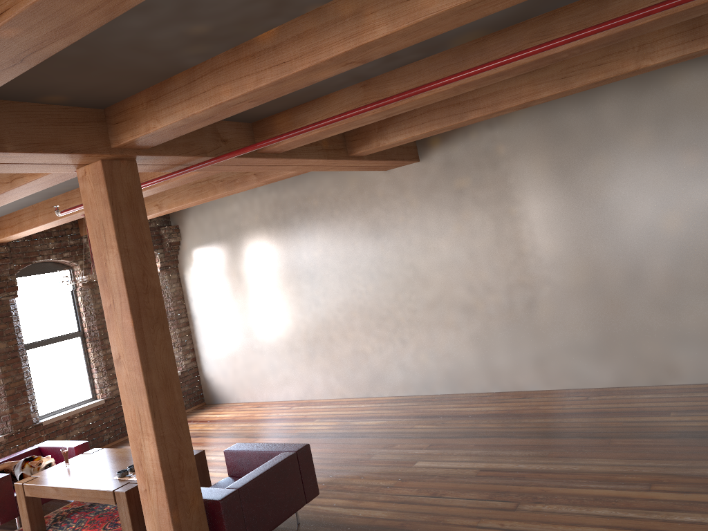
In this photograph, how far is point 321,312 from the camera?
9.10 metres

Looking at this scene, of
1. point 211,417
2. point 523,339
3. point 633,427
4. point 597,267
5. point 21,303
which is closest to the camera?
point 633,427

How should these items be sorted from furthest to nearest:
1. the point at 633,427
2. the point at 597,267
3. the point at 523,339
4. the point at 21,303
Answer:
the point at 21,303 → the point at 523,339 → the point at 597,267 → the point at 633,427

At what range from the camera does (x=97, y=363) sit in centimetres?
912

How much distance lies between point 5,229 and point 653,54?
7307mm

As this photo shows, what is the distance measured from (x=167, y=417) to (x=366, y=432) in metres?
3.46

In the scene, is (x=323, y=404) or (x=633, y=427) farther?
(x=323, y=404)

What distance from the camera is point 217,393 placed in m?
10.4

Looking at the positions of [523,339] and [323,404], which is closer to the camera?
[523,339]

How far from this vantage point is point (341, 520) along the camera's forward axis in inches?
196

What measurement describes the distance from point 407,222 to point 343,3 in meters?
5.32

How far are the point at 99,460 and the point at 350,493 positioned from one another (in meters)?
2.66

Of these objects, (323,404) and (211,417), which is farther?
(211,417)

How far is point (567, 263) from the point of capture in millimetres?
7137

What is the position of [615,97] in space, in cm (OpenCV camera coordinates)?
(286, -153, 670)

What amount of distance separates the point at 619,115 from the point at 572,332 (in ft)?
8.28

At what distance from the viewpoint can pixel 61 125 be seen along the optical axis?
380cm

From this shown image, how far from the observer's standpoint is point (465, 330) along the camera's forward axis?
25.9ft

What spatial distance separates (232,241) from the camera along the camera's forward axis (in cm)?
991

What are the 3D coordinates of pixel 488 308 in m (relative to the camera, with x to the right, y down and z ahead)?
(1.69, 0.90, 7.71)

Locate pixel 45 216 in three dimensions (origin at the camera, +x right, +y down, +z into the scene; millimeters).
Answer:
(-3559, -244, 7060)

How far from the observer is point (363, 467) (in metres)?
6.08

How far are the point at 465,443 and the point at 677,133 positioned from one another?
3.90 m
